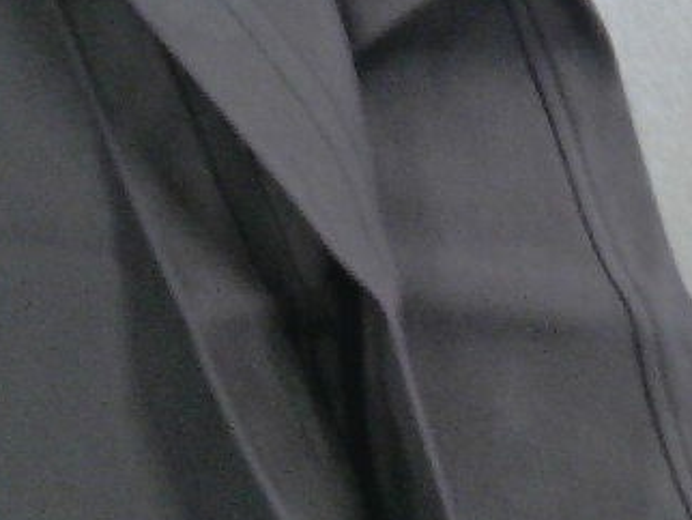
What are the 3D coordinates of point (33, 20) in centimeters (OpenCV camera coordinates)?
(-5.6, -4.3, 18.6)

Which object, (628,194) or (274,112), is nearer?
(274,112)

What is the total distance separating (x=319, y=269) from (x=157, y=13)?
0.171 ft

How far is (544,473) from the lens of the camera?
0.185 metres

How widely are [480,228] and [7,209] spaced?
8.6cm

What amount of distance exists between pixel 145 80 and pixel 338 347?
6.0 cm

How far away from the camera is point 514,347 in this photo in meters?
0.188

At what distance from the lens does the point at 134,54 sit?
0.610 ft

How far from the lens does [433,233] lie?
190 mm

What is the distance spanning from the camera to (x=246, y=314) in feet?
0.600

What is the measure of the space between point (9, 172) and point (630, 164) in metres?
0.117

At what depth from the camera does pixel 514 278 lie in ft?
0.623

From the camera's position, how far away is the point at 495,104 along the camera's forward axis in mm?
194

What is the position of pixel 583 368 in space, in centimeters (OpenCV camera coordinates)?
(4.6, 2.1, 18.9)

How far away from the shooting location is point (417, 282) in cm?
18.8

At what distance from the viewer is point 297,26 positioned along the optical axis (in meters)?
0.181

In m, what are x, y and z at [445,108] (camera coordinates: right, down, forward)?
(0.019, -0.029, 0.193)

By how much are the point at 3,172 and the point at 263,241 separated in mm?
47

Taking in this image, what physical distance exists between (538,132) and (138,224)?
0.079 m
